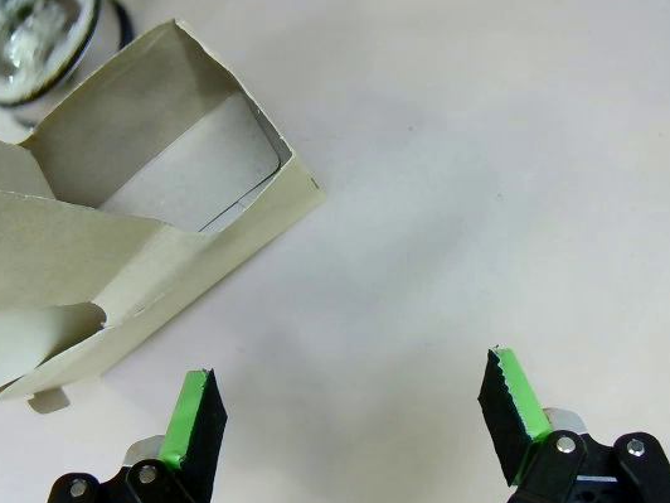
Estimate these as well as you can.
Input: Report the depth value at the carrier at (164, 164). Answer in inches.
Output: It's about 10.0 in away.
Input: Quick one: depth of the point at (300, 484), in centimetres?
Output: Its depth is about 23.2 cm.
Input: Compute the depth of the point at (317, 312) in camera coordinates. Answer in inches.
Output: Roughly 9.4 in.
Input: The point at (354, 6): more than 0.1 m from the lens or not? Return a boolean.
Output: true
